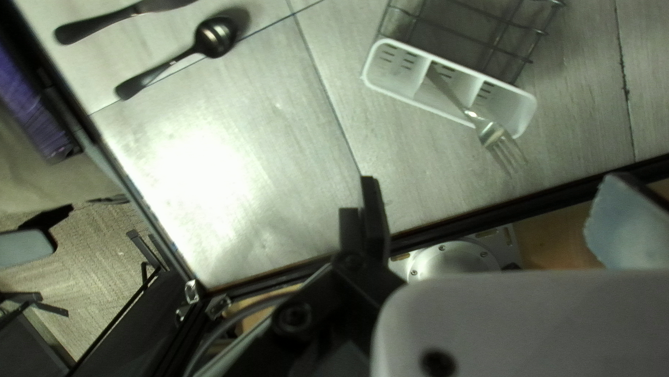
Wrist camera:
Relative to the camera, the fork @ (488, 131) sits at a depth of thirty-three centimetres.
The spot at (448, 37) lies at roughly forty-one centimetres from the camera.
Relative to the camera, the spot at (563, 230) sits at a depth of forty-nine centimetres.
